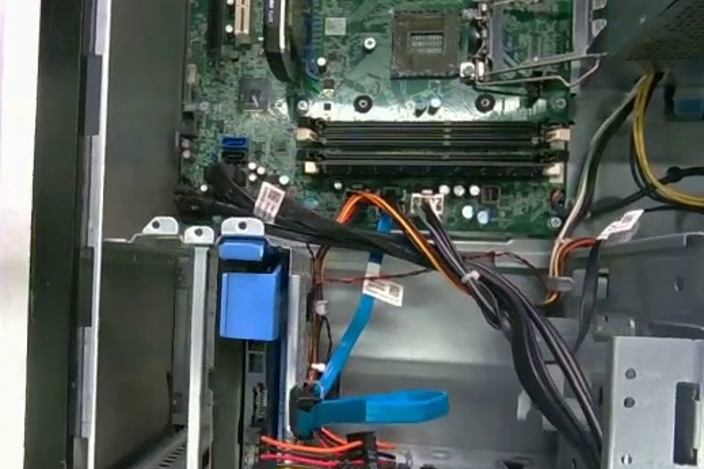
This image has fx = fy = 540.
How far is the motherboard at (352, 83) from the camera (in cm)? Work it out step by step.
Actual size ≈ 24.4 cm
Opposite edges: (186, 77), (569, 93)
Size in pixels = sqrt((569 - 186)^2 + (93 - 77)^2) = 383 px
Distance from the camera = focal length * actual size / size in pixels = 540 * 24.4 / 383 = 34.4 cm
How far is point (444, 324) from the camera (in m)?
0.36
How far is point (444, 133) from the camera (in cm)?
33.3
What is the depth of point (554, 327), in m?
0.26
